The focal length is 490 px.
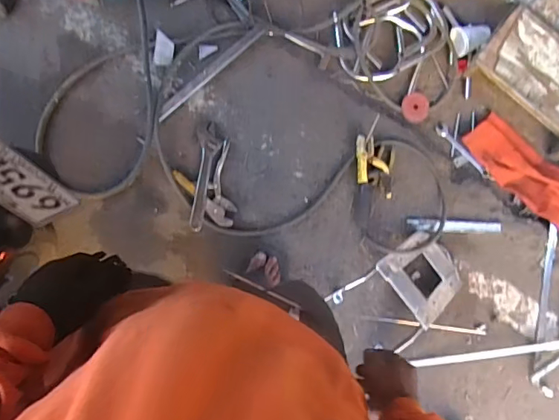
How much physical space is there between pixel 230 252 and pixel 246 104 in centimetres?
39.6

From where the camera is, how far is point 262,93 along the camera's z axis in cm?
132.1

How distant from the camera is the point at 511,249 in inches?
55.00

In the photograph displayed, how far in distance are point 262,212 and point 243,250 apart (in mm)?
113

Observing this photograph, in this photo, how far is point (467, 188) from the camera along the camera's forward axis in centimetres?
139.1

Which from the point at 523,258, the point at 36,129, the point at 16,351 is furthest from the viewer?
the point at 523,258

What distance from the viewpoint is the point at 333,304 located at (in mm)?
1315

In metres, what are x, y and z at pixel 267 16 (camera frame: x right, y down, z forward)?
(-0.035, -0.551, 1.398)

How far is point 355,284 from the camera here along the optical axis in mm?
1288

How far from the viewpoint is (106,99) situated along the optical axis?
126.5cm

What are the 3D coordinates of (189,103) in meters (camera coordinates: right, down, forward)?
(-0.236, -0.279, 1.289)

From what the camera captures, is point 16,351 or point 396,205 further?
point 396,205

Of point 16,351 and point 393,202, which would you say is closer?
point 16,351

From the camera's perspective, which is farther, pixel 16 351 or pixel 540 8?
pixel 540 8

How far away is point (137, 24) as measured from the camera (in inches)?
49.29

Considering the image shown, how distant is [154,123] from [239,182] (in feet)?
0.864

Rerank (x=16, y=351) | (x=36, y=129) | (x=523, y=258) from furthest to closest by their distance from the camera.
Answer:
(x=523, y=258)
(x=36, y=129)
(x=16, y=351)

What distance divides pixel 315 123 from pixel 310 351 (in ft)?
3.060

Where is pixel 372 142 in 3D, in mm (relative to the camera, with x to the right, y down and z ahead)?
(251, -181, 1319)

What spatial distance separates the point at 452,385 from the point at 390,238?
433 mm

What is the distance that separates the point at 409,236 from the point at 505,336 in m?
0.393

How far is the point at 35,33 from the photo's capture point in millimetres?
1260

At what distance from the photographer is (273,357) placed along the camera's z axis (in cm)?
41.7
